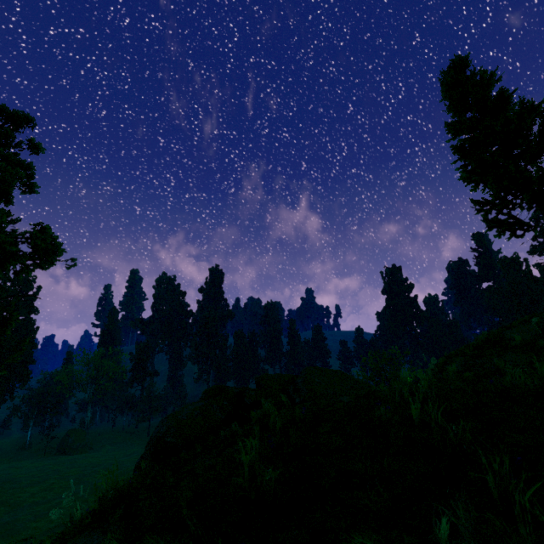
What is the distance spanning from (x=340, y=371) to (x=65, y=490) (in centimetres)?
5029

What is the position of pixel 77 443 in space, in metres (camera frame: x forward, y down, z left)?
(63.88, 40.22, 45.61)

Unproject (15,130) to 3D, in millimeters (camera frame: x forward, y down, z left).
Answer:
(21172, -11016, 19948)

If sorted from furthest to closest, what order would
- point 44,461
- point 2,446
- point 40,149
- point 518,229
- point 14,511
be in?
point 2,446, point 44,461, point 14,511, point 40,149, point 518,229

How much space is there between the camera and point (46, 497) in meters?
35.9

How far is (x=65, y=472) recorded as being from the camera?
47250 mm

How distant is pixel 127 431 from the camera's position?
7581 cm

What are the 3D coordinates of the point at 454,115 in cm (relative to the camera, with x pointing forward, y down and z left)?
(1748, -1008, -1172)

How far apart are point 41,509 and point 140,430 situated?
51053mm

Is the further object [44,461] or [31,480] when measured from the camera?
[44,461]

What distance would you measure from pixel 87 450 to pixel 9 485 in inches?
995

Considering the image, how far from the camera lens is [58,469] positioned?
4891 cm

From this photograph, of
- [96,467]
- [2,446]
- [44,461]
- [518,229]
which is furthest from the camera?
[2,446]

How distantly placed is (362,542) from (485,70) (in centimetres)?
2266

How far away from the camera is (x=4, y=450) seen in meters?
64.2

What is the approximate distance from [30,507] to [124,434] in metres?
44.8

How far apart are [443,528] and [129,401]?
94.4m

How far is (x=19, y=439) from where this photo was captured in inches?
2918

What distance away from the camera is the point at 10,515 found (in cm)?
3059

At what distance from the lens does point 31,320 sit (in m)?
72.0

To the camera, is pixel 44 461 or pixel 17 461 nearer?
pixel 44 461

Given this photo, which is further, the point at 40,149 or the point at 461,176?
the point at 40,149

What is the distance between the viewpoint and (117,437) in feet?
235
